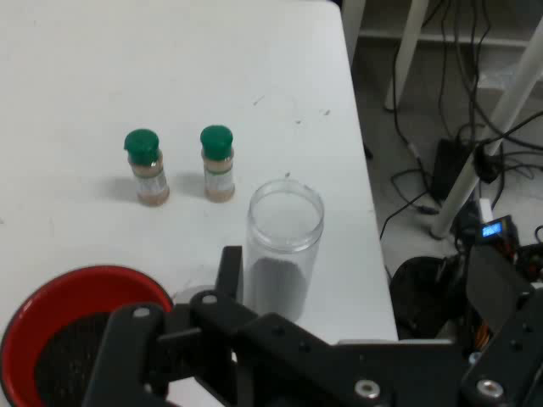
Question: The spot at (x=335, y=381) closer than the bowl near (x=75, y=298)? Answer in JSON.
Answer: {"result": true}

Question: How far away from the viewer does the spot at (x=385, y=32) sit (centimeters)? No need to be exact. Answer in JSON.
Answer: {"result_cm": 139}

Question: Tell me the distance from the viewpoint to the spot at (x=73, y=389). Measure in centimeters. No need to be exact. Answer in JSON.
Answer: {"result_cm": 47}

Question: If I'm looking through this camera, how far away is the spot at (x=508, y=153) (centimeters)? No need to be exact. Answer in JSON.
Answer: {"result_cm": 146}

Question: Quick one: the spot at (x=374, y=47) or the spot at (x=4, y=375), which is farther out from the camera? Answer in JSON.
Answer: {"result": "spot at (x=374, y=47)"}

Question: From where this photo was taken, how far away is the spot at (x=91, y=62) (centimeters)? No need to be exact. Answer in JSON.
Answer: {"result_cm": 77}

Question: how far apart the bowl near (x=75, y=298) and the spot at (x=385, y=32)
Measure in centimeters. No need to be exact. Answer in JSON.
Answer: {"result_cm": 116}

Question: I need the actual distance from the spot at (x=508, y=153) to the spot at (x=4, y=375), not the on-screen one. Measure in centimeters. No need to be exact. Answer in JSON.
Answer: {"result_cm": 139}

